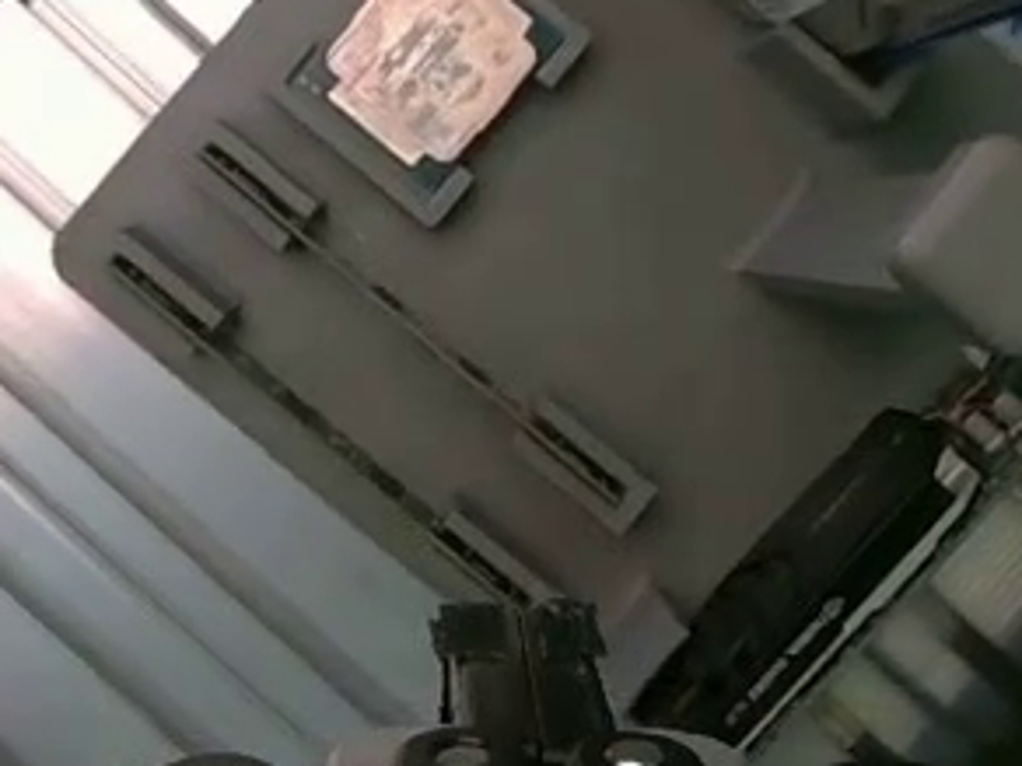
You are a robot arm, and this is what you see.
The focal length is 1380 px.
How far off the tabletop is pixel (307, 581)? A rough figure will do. ~0 millimeters
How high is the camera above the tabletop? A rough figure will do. ~372 millimeters
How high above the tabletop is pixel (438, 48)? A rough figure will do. ~21 millimeters
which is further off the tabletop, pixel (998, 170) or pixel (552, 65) Pixel (998, 170)
